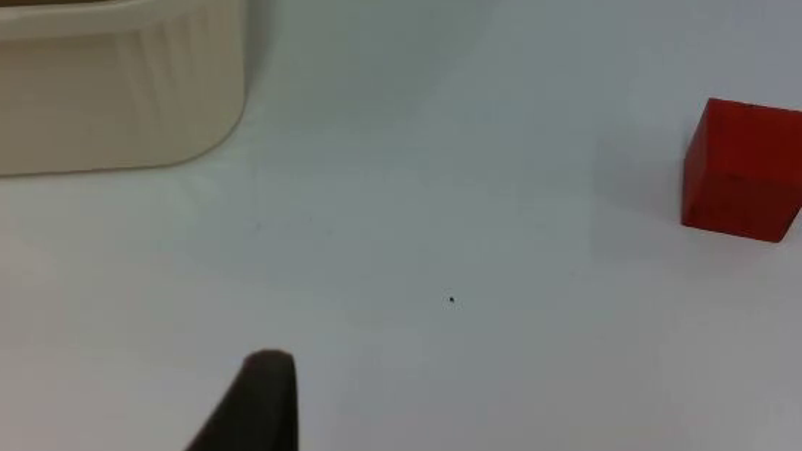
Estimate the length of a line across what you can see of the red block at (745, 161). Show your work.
Real size ≈ 6.7 cm
Opposite edges: (735, 235), (754, 106)
Apparent size = √((754 − 735)² + (235 − 106)²) = 130 px
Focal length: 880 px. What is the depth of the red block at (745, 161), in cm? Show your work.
Depth = focal length × real size / apparent size = 880 × 6.7 / 130 = 45.4 cm
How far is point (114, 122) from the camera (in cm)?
46.8
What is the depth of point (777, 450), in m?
0.388
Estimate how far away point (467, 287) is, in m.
0.448
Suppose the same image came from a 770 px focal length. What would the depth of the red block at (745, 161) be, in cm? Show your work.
Depth = focal length × real size / apparent size = 770 × 6.7 / 130 = 39.7 cm
